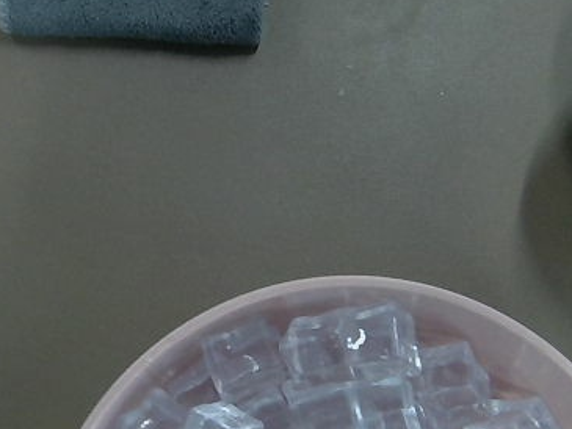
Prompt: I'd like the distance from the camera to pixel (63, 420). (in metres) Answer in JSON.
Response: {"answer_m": 0.31}

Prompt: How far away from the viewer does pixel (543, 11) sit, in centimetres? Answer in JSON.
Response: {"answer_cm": 36}

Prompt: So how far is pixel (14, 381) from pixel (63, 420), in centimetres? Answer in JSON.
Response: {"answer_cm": 3}

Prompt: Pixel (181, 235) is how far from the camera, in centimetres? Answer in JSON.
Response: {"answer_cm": 33}

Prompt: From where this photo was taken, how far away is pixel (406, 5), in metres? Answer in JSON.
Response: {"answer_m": 0.36}

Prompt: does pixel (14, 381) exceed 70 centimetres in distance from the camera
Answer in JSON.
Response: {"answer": false}

